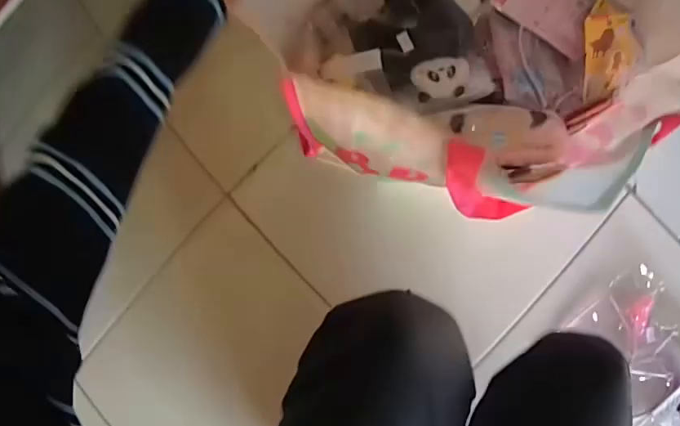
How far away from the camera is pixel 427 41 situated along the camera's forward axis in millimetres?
516

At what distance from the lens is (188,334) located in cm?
65.9

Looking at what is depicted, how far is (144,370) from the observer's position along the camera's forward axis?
652mm

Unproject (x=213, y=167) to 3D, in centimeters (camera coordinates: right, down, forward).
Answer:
(-17.4, -5.9, 66.8)

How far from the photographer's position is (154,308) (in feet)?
2.187

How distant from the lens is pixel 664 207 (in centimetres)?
60.7

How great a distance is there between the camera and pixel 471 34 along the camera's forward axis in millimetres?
519

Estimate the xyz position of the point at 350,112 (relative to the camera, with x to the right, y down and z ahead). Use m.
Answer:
(0.008, -0.077, 0.384)

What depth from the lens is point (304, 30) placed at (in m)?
0.540

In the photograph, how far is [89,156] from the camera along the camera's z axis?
27.5 centimetres

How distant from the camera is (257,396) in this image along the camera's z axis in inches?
24.53
